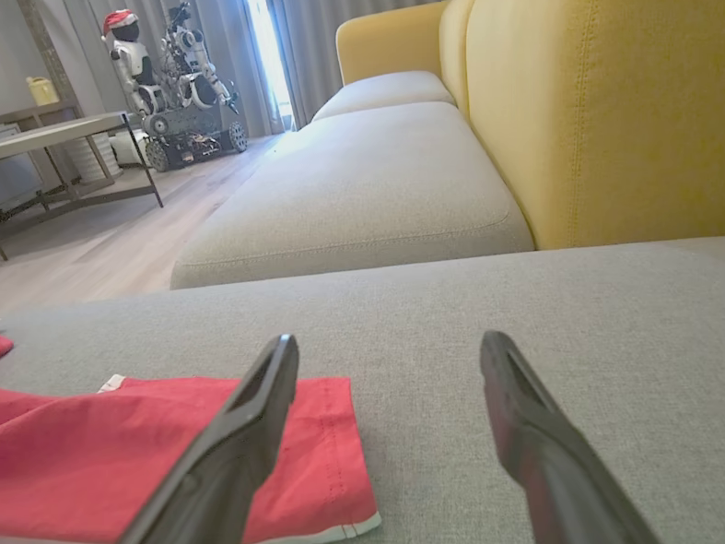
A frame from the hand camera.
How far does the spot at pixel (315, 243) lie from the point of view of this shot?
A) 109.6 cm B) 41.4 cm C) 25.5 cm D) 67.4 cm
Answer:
D
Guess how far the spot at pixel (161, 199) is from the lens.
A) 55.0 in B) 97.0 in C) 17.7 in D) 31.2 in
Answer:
B
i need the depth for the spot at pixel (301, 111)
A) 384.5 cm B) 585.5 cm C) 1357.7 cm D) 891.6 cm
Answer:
A
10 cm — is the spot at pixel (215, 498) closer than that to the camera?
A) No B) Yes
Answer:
B
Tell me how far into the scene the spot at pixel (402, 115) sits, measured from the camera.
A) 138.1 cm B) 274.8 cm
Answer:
A
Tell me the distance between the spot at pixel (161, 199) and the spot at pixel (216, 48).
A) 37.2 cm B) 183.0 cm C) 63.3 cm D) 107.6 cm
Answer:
B
